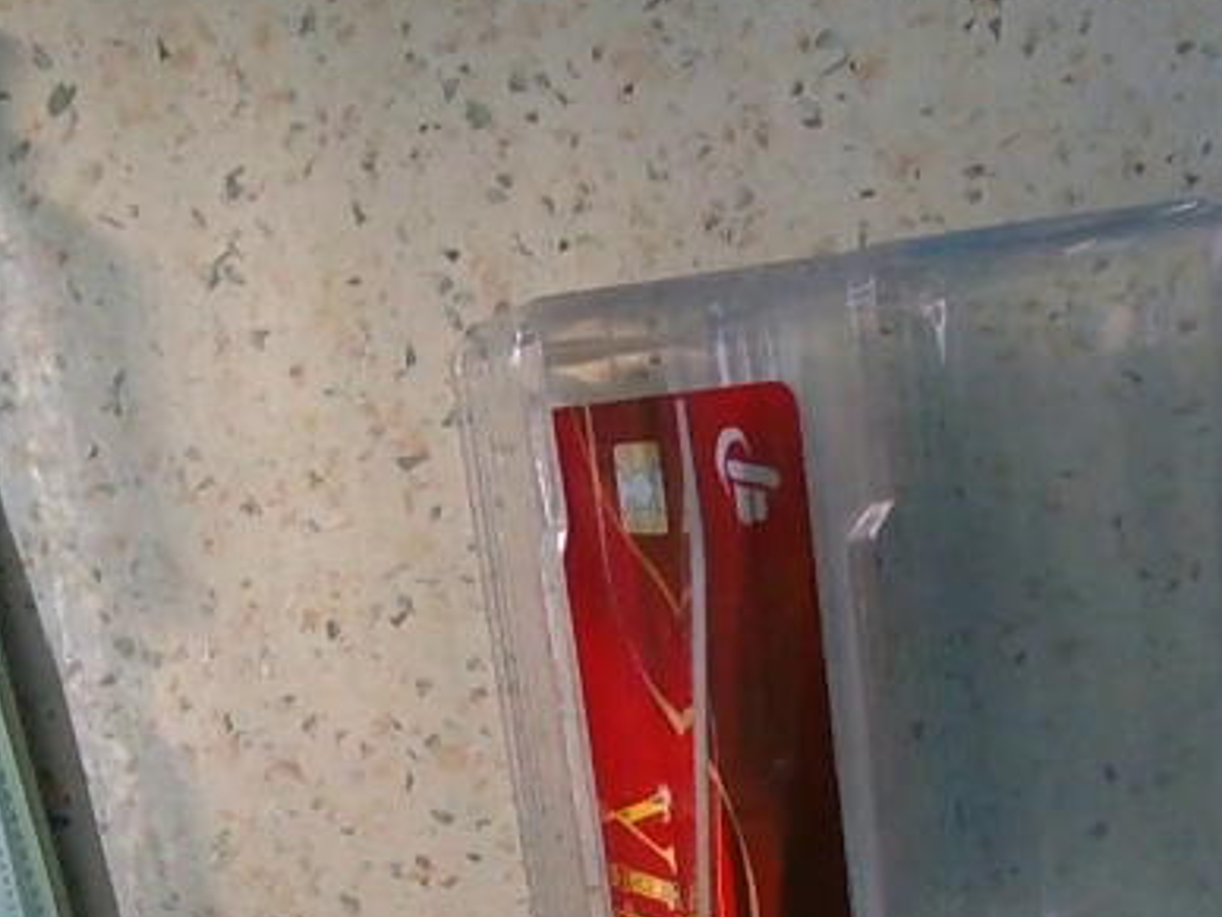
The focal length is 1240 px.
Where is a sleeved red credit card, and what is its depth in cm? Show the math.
Pixel: (773, 789)
Edges: (587, 722), (825, 697)
Size in pixels = sqrt((825 - 587)**2 + (722 - 697)**2) = 239 px
True size ~ 2.1 cm
Depth = focal length * true size / size in pixels = 1240 * 2.1 / 239 = 10.9 cm
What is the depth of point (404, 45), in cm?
16.6
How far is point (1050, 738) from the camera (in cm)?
17.8
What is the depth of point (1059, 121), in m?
0.164
